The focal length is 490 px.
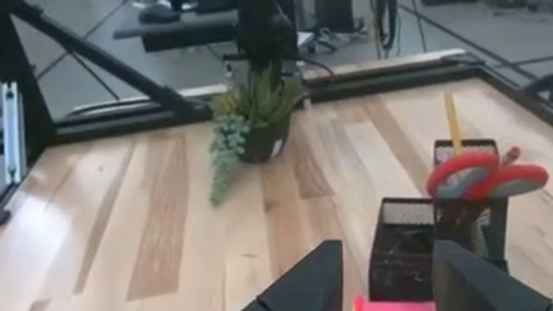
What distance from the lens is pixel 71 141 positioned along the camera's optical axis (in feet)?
2.695

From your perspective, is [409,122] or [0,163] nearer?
[409,122]

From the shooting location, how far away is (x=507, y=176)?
0.970 feet

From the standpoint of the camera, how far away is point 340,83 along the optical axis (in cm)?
85.3

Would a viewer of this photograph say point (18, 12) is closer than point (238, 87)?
No

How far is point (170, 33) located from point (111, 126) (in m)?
0.472

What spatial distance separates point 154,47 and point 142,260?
85.5cm

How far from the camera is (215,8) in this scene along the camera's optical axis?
595 mm

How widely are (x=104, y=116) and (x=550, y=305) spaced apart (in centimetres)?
85.0

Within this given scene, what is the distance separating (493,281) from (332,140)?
24.24 inches

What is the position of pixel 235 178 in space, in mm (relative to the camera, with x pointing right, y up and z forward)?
(-50, -29, 637)

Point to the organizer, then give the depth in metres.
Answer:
[404,271], 0.383 metres

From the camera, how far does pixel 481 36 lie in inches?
148.02

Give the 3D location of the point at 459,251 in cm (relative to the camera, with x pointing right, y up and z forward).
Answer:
(3.7, -1.9, 9.4)

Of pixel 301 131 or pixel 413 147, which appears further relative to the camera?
pixel 301 131

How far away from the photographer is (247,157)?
0.655 meters

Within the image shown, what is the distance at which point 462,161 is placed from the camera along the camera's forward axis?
11.61 inches

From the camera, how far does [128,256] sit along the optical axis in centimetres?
52.3
